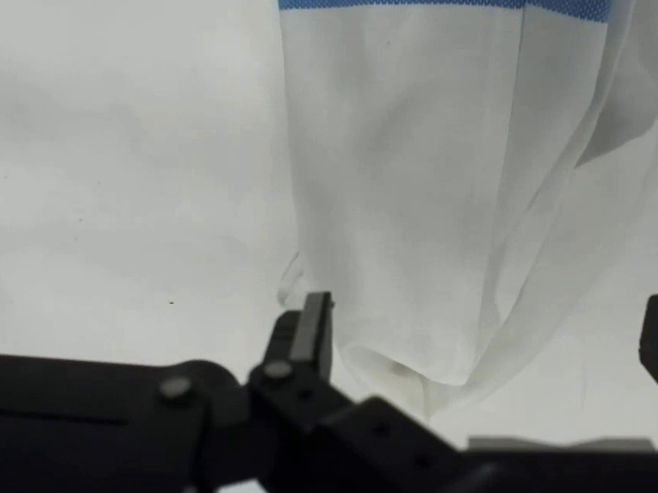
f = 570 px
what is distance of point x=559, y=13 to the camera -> About 26.4 cm.
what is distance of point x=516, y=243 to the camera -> About 32.5 cm.
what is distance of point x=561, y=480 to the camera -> About 8.6 cm.
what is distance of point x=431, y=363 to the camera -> About 34.9 cm.
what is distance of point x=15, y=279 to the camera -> About 38.5 cm.
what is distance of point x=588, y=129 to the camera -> About 29.6 cm.
